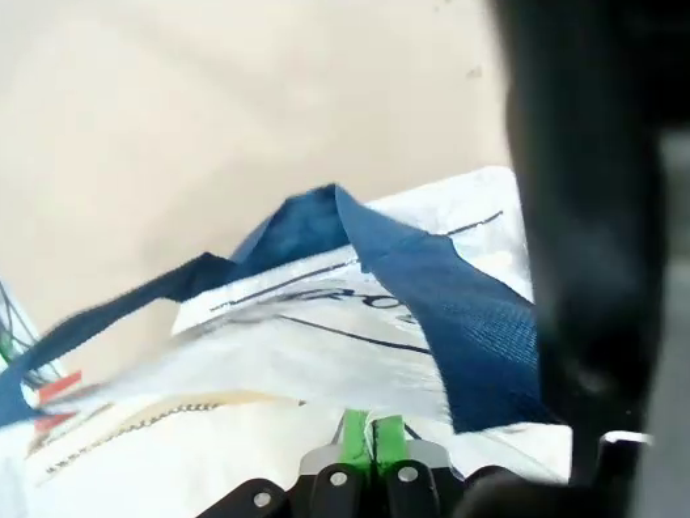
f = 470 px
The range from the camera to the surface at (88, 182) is 33.6 centimeters.
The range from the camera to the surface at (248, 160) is 33.2 centimeters.
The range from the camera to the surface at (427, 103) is 32.2 centimeters.
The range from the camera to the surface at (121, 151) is 33.2 centimeters.
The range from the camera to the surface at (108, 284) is 34.9 centimeters.
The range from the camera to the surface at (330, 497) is 9.2 centimeters.
